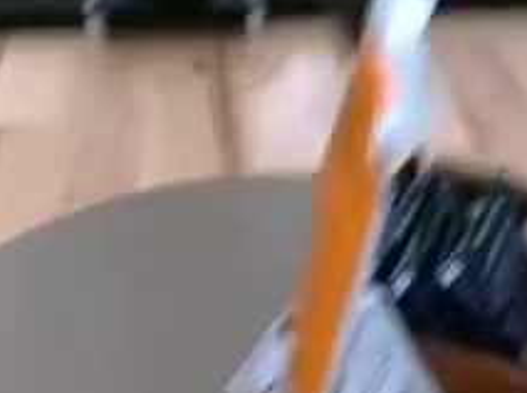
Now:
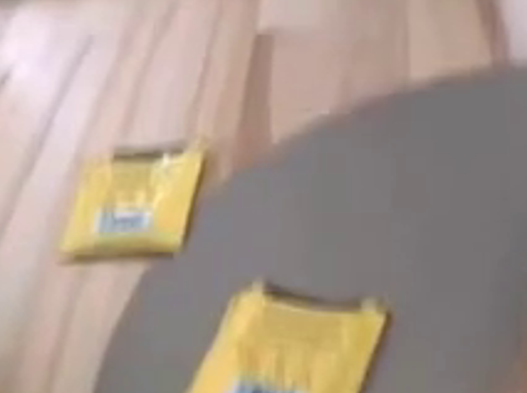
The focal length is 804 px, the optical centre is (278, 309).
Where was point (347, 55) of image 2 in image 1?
[77, 157]
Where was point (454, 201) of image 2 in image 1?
[175, 316]
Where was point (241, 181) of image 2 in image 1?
out of view
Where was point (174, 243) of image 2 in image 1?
out of view
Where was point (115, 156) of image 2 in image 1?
out of view
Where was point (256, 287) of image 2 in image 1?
out of view
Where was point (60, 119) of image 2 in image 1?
out of view
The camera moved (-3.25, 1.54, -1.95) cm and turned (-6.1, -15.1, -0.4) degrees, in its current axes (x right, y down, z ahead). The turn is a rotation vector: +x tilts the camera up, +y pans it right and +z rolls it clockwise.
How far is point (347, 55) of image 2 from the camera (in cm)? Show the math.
In image 1: (77, 157)
Lens distortion: small
With the camera's turn undone = (77, 157) rotated by (6.1, 15.1, 0.4) degrees = (292, 71)
Disparity in x = 292 - 347 = -55 px
Pixels from centre = 292 - 278 = 14 px
Depth = (focal length * move right - pixels from centre * move ahead) / disparity = (804 * (-3.25) - 14 * (-1.95)) / (-55) = (-2613 - (-27.3)) / (-55) = -2585.7 / (-55) = 47.0 cm
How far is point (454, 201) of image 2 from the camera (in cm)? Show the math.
In image 1: (175, 316)
Lens distortion: small
With the camera's turn undone = (175, 316) rotated by (6.1, 15.1, 0.4) degrees = (389, 230)
Disparity in x = 389 - 454 = -65 px
Pixels from centre = 389 - 278 = 111 px
Depth = (focal length * move right - pixels from centre * move ahead) / disparity = (804 * (-3.25) - 111 * (-1.95)) / (-65) = (-2613 - (-216.45)) / (-65) = -2396.55 / (-65) = 36.9 cm
